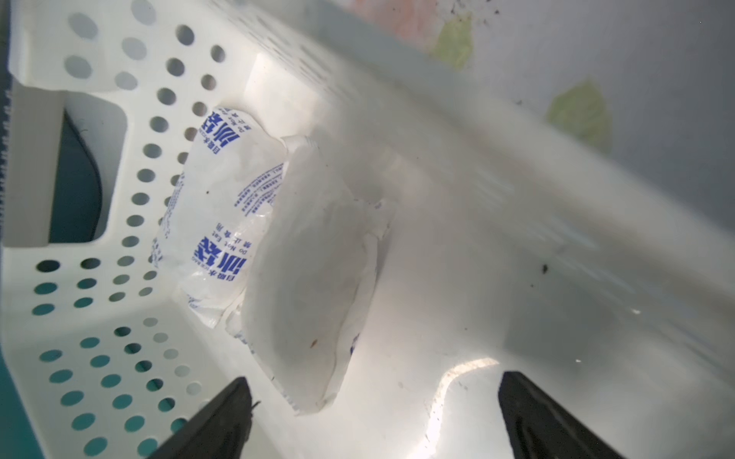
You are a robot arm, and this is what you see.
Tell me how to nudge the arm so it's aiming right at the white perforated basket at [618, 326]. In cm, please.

right by 9.2 centimeters and up by 1.7 centimeters

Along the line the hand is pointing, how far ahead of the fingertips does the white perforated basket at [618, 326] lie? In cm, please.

about 1.1 centimeters

